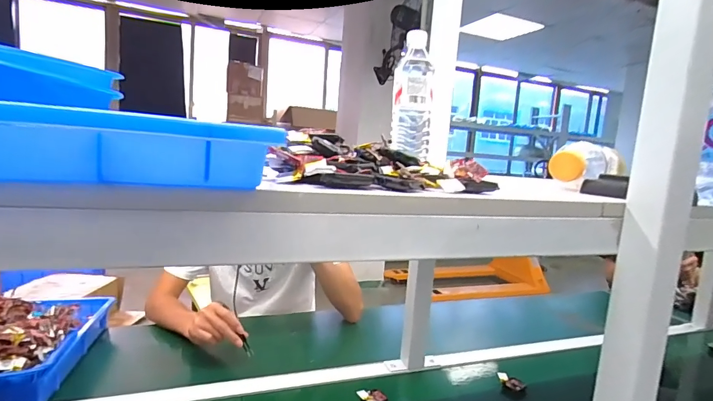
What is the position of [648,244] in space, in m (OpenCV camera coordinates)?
(0.285, 0.043, 0.394)

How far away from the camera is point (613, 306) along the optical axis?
427 mm

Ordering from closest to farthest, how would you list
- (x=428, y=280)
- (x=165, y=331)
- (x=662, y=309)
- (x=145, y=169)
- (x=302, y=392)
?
(x=145, y=169) → (x=662, y=309) → (x=428, y=280) → (x=165, y=331) → (x=302, y=392)

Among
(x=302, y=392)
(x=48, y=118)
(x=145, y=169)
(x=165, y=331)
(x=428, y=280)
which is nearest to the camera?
(x=48, y=118)

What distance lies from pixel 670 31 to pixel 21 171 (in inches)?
20.81

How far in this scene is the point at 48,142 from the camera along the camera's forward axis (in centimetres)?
22.6

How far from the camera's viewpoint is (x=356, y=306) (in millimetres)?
986

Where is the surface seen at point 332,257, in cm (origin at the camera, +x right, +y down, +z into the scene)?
(-1.9, 4.4, 31.5)

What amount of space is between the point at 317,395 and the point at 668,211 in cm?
86.9

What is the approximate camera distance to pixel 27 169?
0.228 meters

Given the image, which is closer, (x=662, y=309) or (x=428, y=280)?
(x=662, y=309)

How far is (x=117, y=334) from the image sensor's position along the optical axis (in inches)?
35.07

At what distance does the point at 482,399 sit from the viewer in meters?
0.783

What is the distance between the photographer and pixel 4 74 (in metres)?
0.326

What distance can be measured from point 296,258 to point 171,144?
0.121m

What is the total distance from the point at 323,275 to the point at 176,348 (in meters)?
0.347

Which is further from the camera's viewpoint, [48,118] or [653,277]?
[653,277]

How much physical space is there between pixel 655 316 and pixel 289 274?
0.850 meters

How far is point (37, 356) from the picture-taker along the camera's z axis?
0.602 meters

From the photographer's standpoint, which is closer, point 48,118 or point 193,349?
point 48,118

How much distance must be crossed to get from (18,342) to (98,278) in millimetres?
1705

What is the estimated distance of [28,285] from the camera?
7.325 feet

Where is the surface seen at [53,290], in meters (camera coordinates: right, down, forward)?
(-1.642, 0.485, 2.189)
